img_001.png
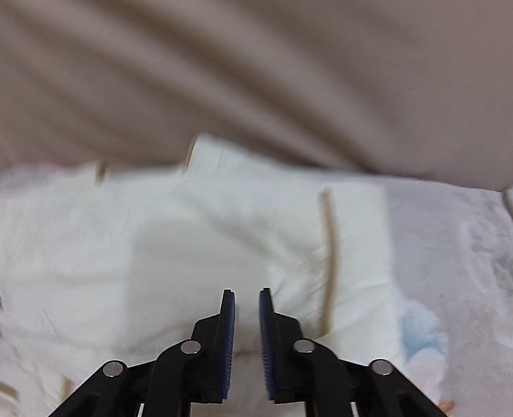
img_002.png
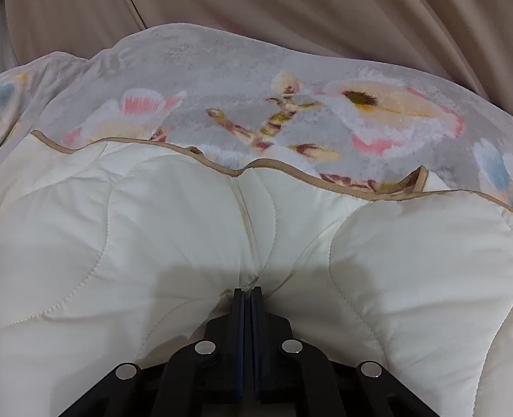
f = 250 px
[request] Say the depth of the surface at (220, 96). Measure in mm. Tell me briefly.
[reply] The camera is 281 millimeters from the surface at (220, 96).
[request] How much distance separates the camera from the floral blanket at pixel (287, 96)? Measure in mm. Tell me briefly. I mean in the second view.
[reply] It's 261 millimeters away.
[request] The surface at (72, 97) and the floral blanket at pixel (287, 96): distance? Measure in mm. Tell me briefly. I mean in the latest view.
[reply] 363 millimeters or so.
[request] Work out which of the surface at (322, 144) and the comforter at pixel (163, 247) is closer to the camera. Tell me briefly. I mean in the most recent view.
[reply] That would be the comforter at pixel (163, 247).
